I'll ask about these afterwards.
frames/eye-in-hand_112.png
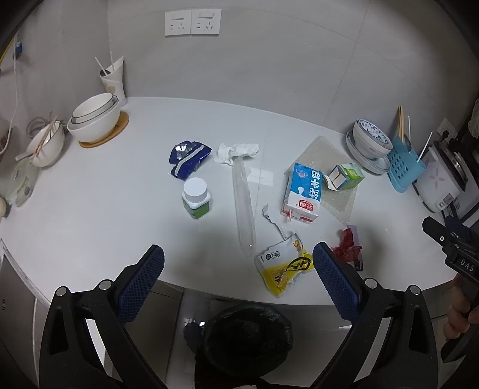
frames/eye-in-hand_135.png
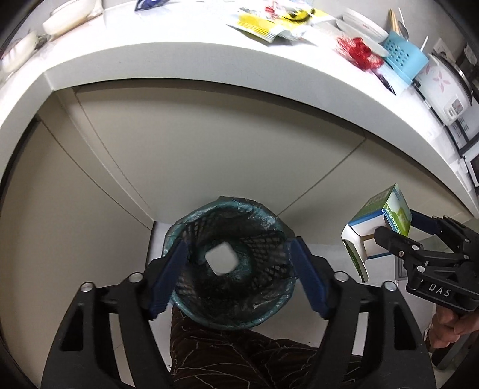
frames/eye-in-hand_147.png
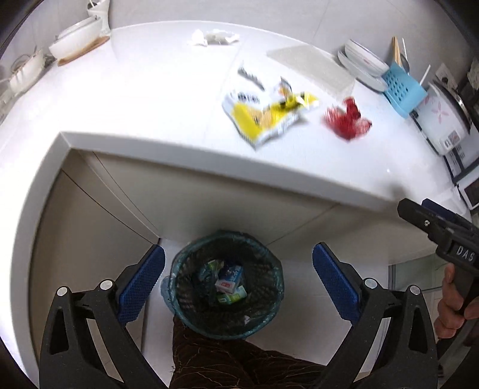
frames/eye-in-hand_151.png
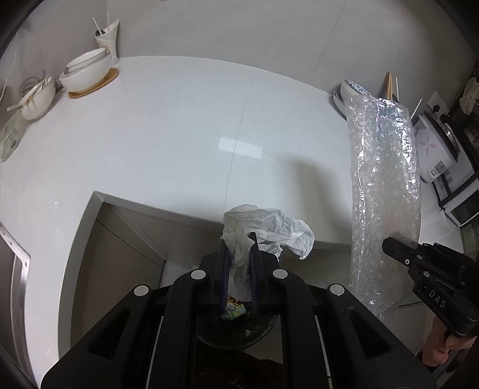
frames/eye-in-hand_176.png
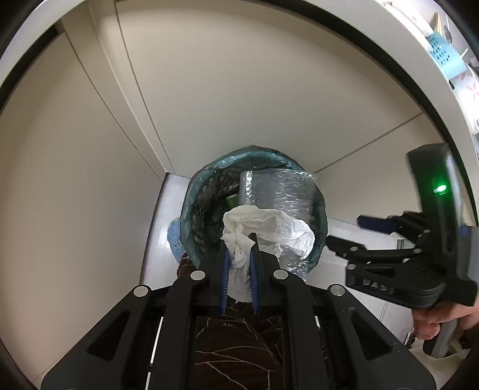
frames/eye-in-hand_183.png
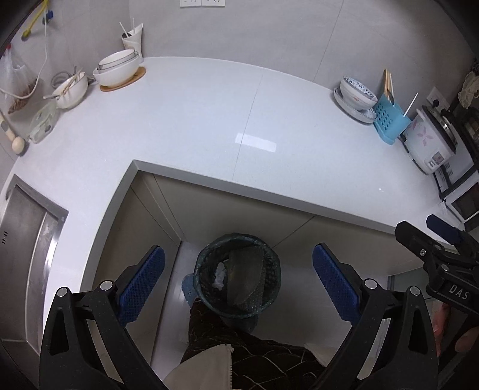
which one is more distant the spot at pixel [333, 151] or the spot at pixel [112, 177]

the spot at pixel [333, 151]

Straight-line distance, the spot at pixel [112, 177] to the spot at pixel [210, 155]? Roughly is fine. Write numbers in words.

two hundred two millimetres

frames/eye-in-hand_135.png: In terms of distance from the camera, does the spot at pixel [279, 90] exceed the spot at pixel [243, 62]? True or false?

true

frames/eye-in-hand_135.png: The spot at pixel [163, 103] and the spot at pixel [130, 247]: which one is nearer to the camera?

the spot at pixel [163, 103]

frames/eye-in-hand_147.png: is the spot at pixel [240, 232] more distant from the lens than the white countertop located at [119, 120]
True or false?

true

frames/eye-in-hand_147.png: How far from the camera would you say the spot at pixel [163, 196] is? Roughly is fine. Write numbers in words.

three hundred thirty millimetres

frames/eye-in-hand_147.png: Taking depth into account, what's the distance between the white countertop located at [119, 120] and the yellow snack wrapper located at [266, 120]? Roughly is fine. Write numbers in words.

one hundred fifty-nine millimetres

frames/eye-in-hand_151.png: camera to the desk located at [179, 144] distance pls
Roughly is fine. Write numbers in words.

two hundred ninety millimetres

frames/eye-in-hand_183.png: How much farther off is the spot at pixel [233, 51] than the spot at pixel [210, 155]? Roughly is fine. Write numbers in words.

one hundred eighty-seven millimetres

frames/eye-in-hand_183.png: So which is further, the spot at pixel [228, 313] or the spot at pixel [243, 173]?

the spot at pixel [228, 313]

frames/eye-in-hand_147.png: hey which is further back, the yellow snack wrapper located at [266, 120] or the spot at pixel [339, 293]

the yellow snack wrapper located at [266, 120]

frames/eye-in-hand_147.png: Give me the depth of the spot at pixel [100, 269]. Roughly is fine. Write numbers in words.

three hundred twenty-three millimetres

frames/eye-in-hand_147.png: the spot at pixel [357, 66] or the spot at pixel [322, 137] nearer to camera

the spot at pixel [322, 137]

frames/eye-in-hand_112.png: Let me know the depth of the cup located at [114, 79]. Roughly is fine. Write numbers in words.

four hundred sixteen millimetres

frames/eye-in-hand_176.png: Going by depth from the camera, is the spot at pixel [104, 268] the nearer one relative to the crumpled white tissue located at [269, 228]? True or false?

false

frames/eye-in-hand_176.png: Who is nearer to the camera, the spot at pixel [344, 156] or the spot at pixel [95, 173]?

the spot at pixel [95, 173]

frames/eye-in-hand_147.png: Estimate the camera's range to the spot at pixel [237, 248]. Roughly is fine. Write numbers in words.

four hundred ninety millimetres

